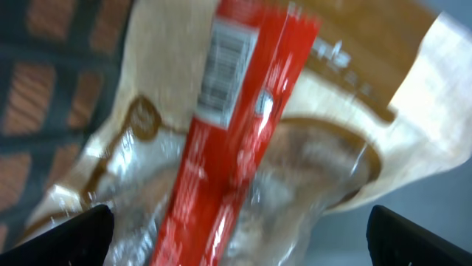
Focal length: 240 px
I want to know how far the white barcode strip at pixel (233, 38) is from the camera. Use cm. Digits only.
8.0
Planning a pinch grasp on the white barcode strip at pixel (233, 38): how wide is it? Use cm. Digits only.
1.4
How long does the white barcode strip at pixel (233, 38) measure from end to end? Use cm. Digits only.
3.4
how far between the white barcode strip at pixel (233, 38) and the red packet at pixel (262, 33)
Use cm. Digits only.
1.0
